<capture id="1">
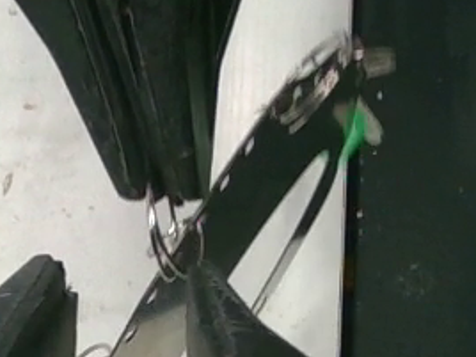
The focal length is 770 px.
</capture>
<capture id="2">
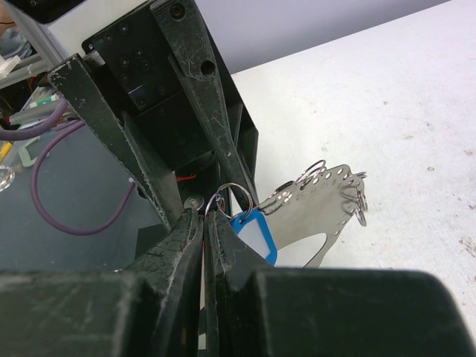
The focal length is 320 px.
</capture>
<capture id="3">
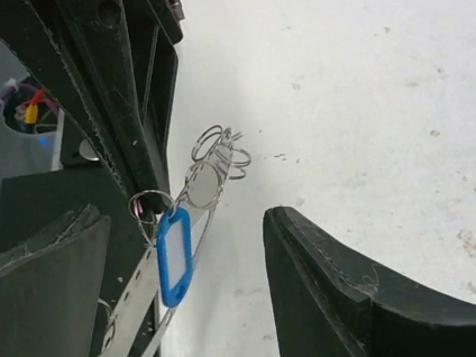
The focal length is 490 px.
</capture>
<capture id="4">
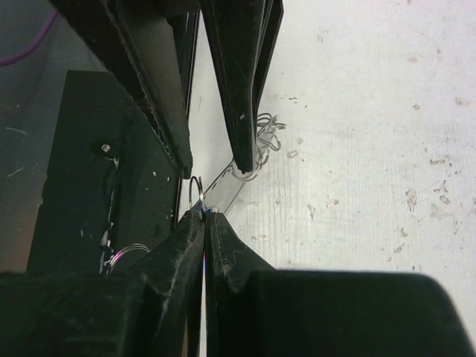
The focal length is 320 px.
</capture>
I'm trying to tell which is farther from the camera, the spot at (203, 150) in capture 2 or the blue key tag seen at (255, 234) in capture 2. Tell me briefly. Probably the spot at (203, 150) in capture 2.
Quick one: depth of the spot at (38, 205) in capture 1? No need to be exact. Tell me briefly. Depth: 349 millimetres.
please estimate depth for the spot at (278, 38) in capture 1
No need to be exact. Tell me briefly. It's 370 millimetres away.
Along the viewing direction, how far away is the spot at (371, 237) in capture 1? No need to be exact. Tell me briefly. Approximately 322 millimetres.
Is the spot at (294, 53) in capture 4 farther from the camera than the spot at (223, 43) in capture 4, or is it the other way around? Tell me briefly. The spot at (294, 53) in capture 4 sits farther back.
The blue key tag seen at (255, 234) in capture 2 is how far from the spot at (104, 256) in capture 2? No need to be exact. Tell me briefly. ~342 millimetres
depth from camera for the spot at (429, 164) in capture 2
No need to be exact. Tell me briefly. Close to 395 millimetres.
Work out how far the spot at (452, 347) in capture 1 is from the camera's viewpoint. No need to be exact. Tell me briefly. Its depth is about 300 millimetres.
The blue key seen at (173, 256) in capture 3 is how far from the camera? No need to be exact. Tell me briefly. Its depth is about 198 millimetres.
